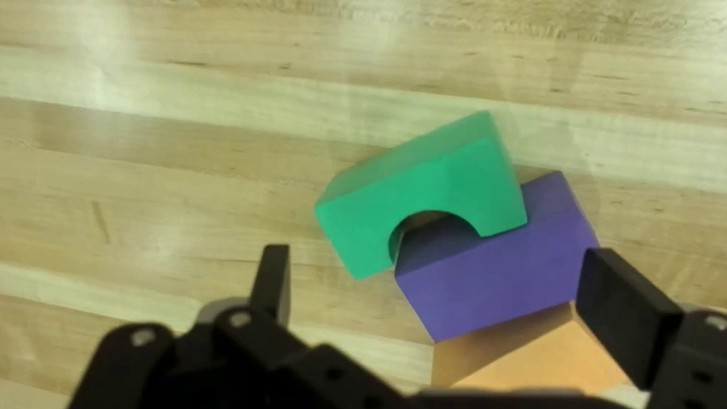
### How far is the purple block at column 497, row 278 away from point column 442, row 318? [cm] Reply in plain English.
The vector from the purple block at column 497, row 278 to point column 442, row 318 has a length of 2.9cm.

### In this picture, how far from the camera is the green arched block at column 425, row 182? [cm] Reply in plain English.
Along the camera's viewing axis, the green arched block at column 425, row 182 is 19.9cm out.

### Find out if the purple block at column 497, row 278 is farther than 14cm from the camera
Yes

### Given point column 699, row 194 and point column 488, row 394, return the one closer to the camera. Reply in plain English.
When point column 699, row 194 and point column 488, row 394 are compared by distance to the camera, the closer is point column 488, row 394.

